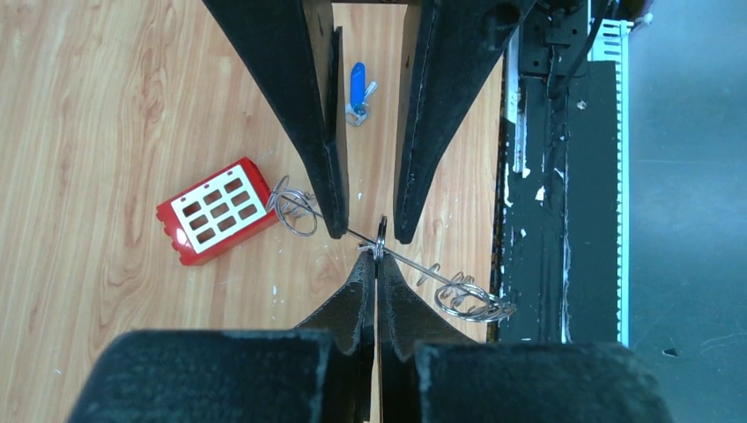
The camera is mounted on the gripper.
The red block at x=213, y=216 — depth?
Somewhere near 13.8 inches.
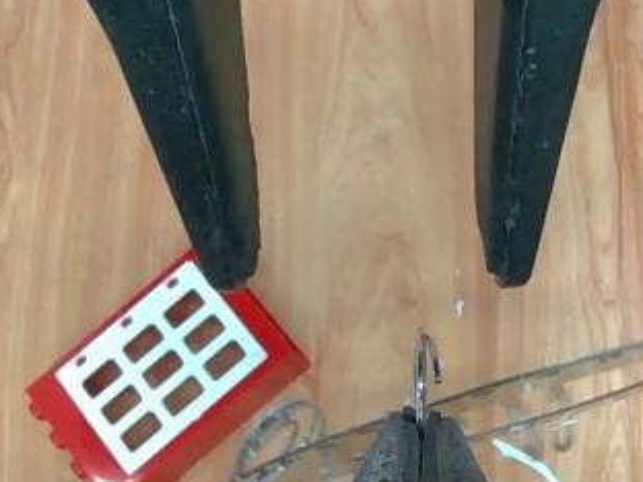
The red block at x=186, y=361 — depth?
Somewhere near 14.1 inches.
